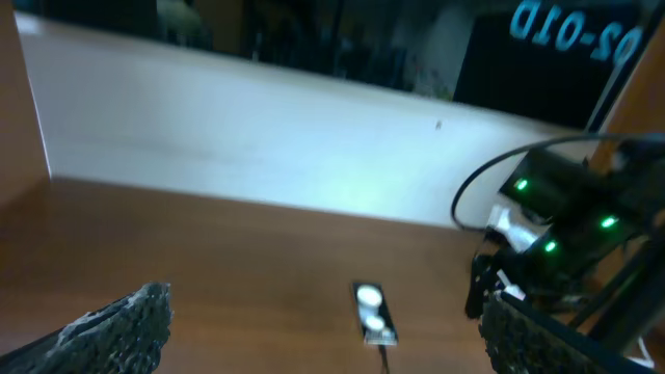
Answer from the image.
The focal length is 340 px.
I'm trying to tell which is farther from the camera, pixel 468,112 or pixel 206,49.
Pixel 468,112 is farther.
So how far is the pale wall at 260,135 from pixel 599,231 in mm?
Close to 785 mm.
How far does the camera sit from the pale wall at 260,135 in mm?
Looks like 935 mm.
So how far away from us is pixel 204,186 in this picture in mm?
Close to 982 mm.
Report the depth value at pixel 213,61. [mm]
Its depth is about 834 mm.
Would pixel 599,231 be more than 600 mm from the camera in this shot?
no
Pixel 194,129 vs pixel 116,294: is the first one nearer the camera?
no
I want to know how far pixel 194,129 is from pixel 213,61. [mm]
Somewhere around 186 mm.
